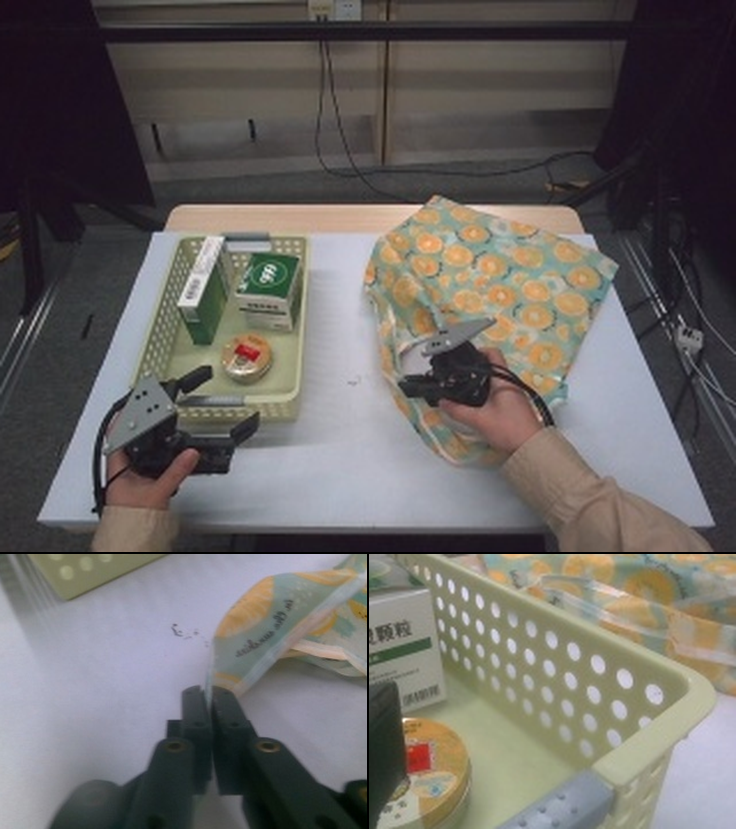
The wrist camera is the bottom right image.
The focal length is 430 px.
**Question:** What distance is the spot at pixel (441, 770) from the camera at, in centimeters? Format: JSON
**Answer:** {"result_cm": 19.3}

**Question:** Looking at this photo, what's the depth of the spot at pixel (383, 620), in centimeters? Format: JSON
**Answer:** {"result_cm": 22.3}

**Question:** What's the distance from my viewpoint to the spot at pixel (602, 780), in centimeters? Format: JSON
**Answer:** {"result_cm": 11.2}

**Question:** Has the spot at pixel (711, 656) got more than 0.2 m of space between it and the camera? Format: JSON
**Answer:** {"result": true}

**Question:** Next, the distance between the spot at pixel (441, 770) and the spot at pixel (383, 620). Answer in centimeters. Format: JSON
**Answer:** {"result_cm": 8.7}

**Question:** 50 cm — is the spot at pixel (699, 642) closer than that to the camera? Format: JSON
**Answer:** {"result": true}

